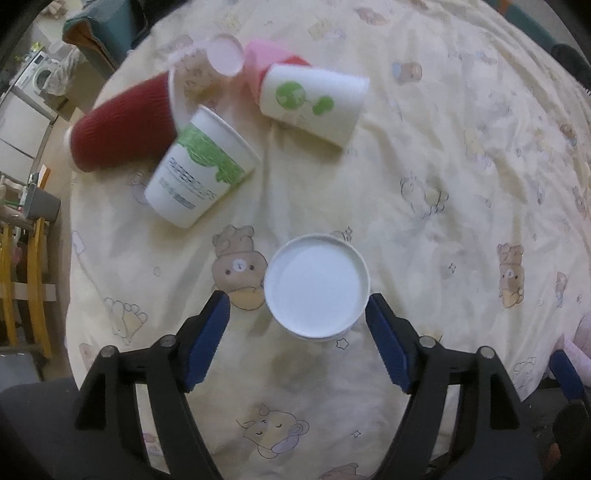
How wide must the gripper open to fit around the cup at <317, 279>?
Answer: 5.4 centimeters
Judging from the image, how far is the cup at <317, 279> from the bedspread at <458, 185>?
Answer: 19.1 centimeters
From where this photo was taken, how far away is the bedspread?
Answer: 18.9 centimeters
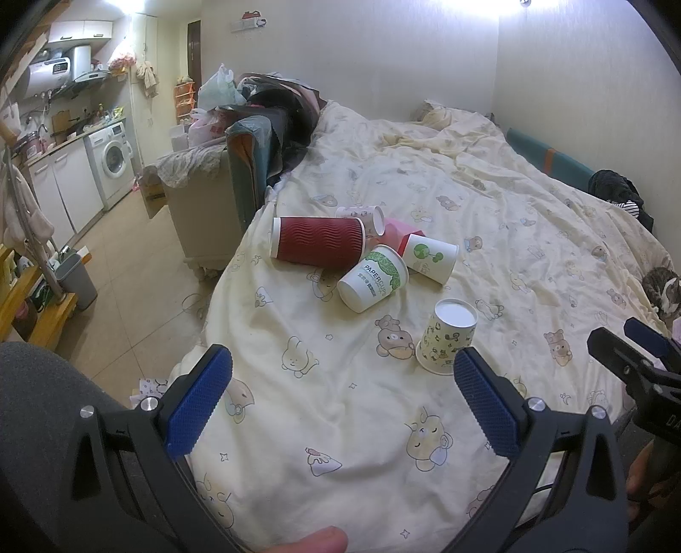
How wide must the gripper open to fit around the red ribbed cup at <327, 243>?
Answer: 7.1 centimeters
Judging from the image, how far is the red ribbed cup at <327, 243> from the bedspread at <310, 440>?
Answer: 25.4 centimeters
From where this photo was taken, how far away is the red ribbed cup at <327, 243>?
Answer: 36.5 centimeters
